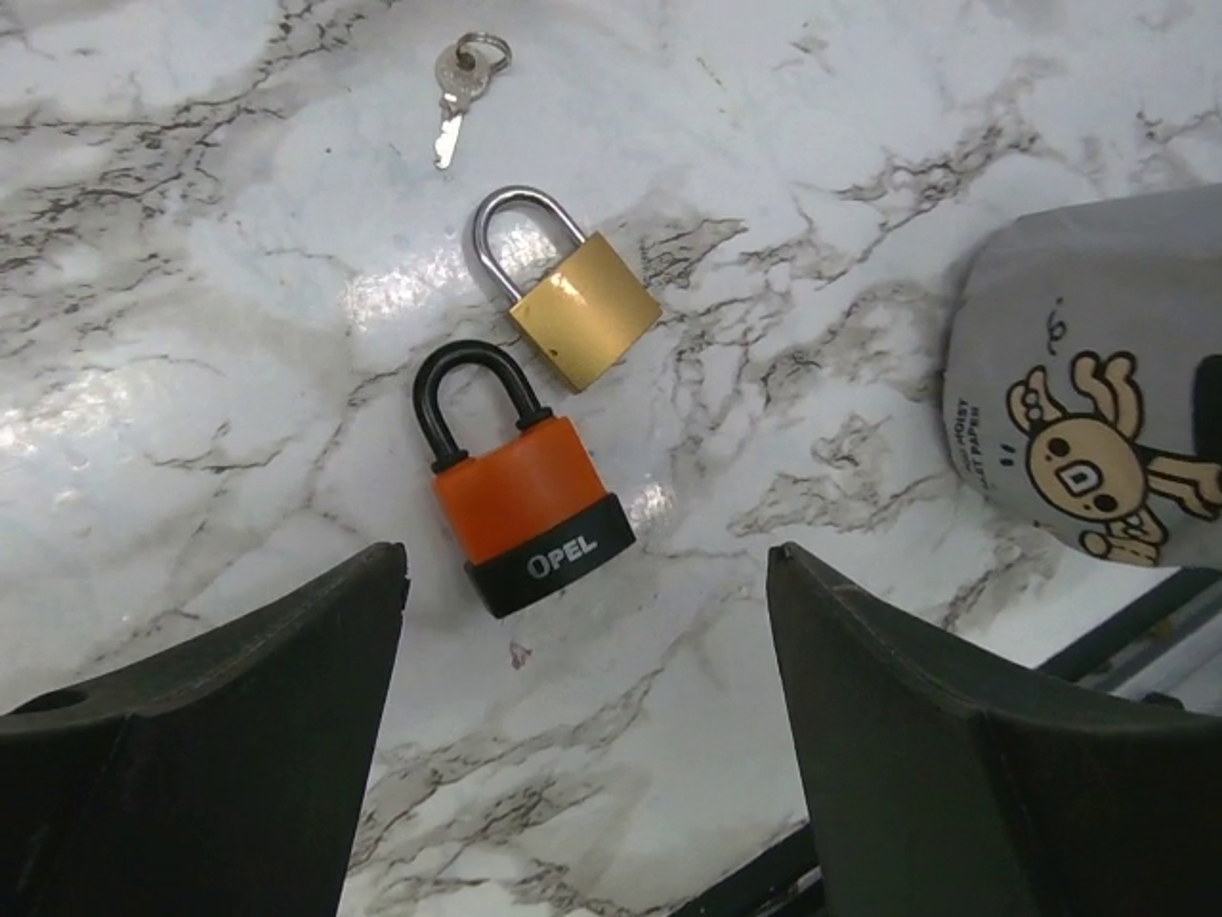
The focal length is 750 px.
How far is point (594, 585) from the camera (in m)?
0.23
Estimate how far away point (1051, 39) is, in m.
0.29
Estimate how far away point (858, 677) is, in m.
0.09
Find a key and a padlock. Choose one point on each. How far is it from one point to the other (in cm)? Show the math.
Key: pixel (464, 71), depth ~ 20.8 cm
Padlock: pixel (531, 514), depth ~ 20.1 cm
Offset across the image ~ 12.5 cm
Depth offset = 20.8 - 20.1 = 0.7 cm
Distance = sqrt(offset across the image**2 + depth offset**2) = sqrt(12.5**2 + 0.7**2) = 12.5 cm
